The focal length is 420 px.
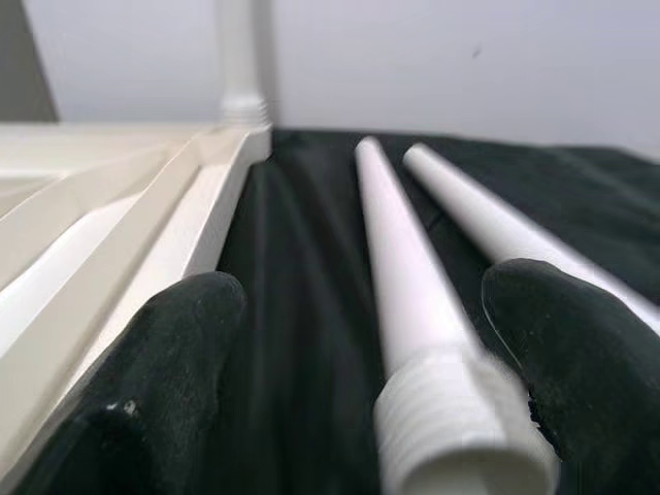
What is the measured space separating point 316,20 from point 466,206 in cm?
29.2

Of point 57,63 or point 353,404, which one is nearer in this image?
point 353,404

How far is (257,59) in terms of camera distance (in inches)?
17.64

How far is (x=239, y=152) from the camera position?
0.387 m

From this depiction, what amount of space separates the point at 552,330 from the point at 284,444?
0.097 meters

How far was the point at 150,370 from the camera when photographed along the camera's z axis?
61 mm

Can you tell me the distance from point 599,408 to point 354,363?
0.117m

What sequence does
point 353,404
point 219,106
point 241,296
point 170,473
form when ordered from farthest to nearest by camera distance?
point 219,106
point 353,404
point 241,296
point 170,473

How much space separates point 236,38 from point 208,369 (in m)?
0.416

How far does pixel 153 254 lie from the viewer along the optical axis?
24.6 centimetres

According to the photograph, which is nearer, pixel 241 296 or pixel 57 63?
pixel 241 296

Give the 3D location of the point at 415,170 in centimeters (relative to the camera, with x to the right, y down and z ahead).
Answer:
(7.4, -6.1, 36.3)

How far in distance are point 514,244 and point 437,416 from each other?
15.4 centimetres

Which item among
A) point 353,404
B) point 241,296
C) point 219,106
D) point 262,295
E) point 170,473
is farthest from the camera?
point 219,106

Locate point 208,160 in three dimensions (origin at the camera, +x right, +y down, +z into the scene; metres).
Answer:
(-0.118, -0.077, 0.400)

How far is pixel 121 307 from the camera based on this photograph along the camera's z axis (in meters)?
0.198

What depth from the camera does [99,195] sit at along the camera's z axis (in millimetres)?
315

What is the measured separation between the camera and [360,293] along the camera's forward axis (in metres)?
0.220

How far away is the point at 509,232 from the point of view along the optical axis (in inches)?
8.99

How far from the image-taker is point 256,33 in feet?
1.459

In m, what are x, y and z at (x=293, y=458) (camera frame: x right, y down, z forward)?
(-0.012, 0.069, 0.131)

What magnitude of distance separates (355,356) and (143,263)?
137mm
